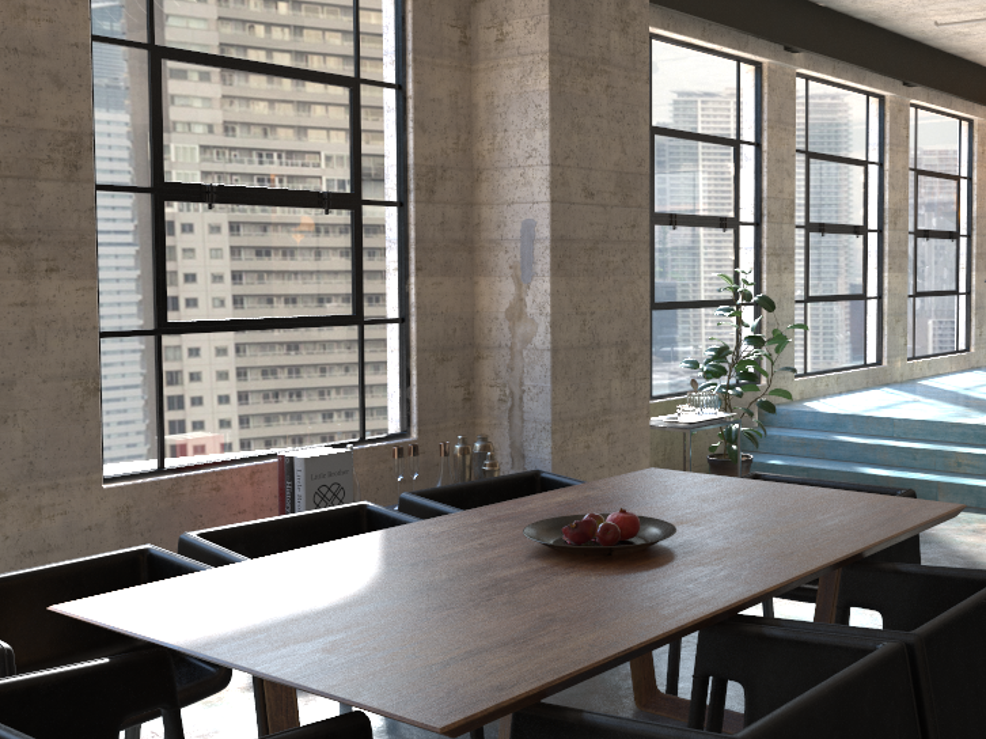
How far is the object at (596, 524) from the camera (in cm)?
344.2
